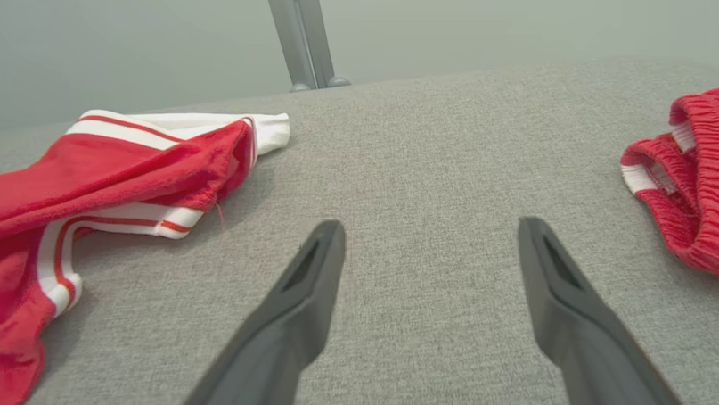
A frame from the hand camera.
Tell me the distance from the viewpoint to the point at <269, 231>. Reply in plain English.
The distance between the lens and the point at <269, 231> is 24.1 cm.
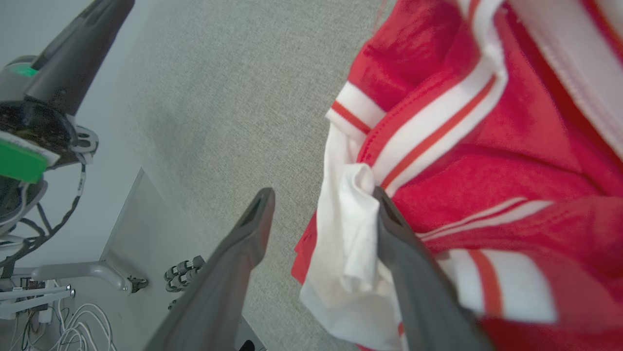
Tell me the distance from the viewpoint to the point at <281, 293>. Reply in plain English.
The distance between the lens and the point at <281, 293> is 17.0 cm.
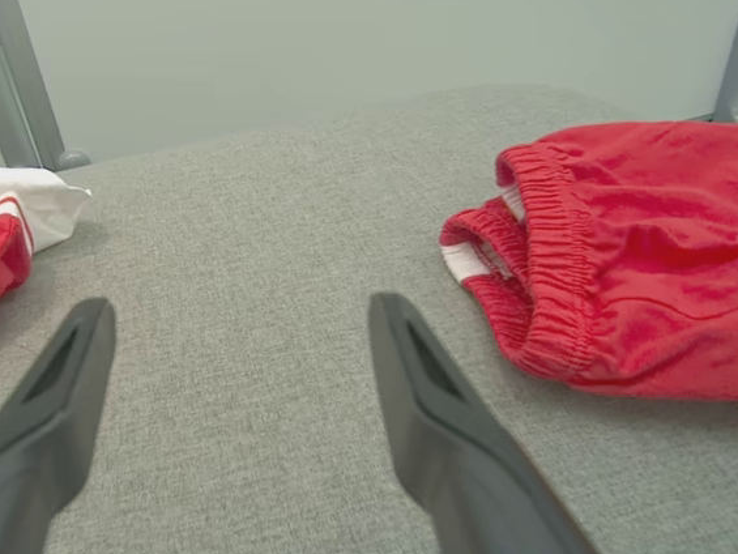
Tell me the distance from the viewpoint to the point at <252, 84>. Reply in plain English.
The distance between the lens and the point at <252, 84> is 70.3 cm.
